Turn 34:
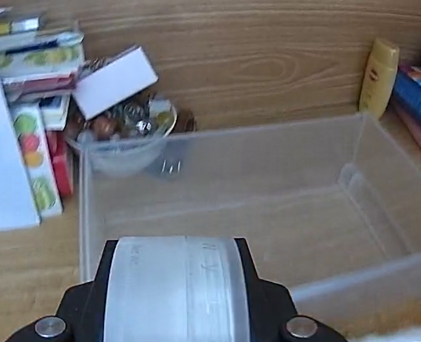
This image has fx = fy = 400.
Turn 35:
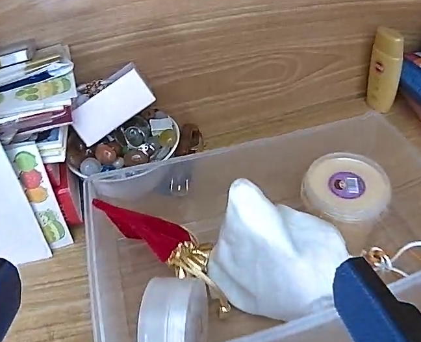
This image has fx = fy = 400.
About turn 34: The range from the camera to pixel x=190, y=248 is 3.9 in.
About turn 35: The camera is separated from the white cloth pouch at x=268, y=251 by 9.2 in.
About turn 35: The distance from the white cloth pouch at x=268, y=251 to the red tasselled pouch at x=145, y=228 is 3.4 in.
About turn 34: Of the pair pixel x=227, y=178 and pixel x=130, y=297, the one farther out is pixel x=227, y=178.
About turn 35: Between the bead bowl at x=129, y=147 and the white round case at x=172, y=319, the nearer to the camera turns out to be the white round case.
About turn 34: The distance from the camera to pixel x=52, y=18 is 13.5 in.
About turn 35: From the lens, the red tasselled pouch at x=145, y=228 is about 10.6 in away.
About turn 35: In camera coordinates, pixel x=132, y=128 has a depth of 13.6 in.
